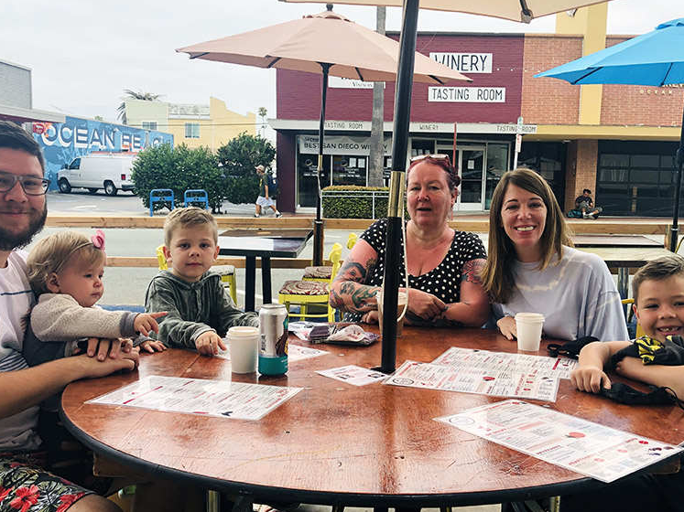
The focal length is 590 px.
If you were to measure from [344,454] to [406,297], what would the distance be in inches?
34.4

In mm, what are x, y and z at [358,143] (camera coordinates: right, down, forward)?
(620, -4116, 21578)

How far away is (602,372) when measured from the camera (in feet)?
5.59

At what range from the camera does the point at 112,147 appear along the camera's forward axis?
130 feet

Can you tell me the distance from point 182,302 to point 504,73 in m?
20.4

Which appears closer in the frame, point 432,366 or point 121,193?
point 432,366

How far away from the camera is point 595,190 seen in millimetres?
21829

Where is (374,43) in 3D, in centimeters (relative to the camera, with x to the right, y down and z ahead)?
(29, -187, 519)

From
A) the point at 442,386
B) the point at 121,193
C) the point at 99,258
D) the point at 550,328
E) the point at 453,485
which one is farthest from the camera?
the point at 121,193

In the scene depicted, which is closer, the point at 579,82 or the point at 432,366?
the point at 432,366

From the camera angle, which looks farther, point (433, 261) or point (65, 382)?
point (433, 261)

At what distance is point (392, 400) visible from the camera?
1630 millimetres

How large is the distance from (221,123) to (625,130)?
1898 inches

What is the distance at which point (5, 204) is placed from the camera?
1.83m

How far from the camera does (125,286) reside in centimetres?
872

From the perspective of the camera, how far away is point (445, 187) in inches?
111

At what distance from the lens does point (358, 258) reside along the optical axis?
9.60ft

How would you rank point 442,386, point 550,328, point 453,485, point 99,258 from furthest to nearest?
point 550,328, point 99,258, point 442,386, point 453,485

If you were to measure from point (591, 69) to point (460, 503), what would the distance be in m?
5.25

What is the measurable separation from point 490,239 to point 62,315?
1685 mm

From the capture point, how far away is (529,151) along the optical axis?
22.2 meters

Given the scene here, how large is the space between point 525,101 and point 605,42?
334 cm

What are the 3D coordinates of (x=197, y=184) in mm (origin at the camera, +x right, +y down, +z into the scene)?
(-5422, -2712, 22742)
